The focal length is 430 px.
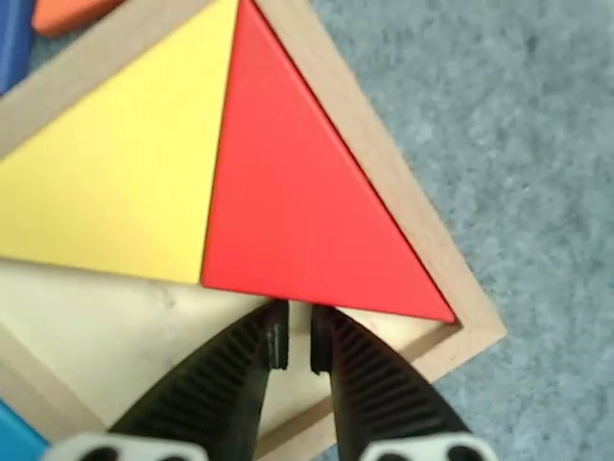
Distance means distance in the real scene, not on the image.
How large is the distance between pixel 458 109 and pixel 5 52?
0.106m

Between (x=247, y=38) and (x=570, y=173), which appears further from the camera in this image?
(x=570, y=173)

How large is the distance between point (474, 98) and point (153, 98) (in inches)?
3.08

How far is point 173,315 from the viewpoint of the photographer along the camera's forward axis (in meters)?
0.121

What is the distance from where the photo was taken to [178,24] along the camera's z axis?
0.325ft

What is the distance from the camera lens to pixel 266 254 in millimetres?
114

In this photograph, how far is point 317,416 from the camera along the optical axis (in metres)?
0.131

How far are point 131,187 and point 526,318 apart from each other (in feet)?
0.386

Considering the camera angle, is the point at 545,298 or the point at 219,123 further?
the point at 545,298

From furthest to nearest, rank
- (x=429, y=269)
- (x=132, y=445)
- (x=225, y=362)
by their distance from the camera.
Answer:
(x=429, y=269) > (x=225, y=362) > (x=132, y=445)

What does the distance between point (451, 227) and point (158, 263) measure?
7.9cm

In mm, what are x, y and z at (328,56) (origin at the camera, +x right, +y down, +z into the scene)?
(3, -41, 103)

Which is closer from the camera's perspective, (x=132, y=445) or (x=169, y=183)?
(x=132, y=445)

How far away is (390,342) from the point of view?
13.1 cm

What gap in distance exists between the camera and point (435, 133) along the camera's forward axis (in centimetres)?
11.2

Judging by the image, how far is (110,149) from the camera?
0.332 ft

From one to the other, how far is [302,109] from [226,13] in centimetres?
2.6

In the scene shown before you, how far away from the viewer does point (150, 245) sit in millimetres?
107

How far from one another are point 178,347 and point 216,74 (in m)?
0.075

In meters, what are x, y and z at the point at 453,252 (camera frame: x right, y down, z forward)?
(0.038, 0.006, 0.119)

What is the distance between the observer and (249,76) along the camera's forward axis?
102 millimetres

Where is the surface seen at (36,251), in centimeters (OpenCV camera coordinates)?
(-6.7, 0.5, 10.4)

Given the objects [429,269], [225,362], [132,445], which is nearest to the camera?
[132,445]
